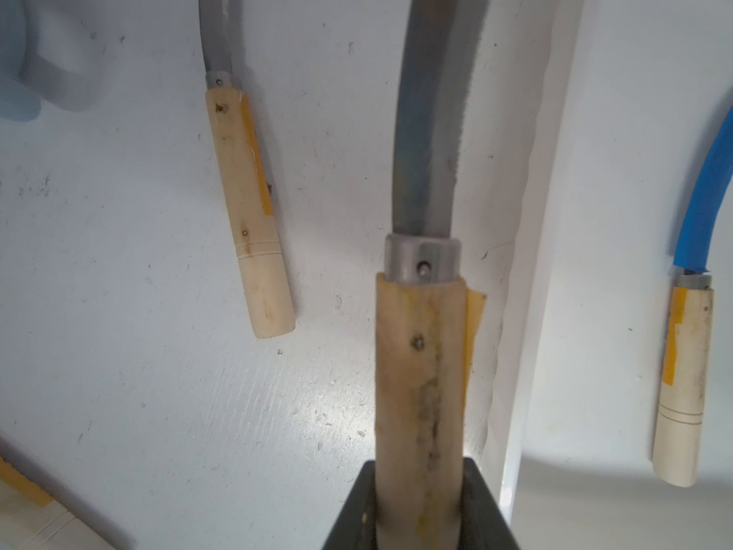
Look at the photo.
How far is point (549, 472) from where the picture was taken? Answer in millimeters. Looks like 201 mm.
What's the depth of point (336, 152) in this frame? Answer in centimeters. It's 20.0 cm away.
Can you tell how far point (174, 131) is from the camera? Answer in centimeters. That's 20.4 cm.
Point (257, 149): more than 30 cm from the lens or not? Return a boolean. false
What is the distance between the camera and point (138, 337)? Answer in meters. 0.212 m, roughly.
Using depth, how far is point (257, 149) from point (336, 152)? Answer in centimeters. That's roughly 4.5 cm.
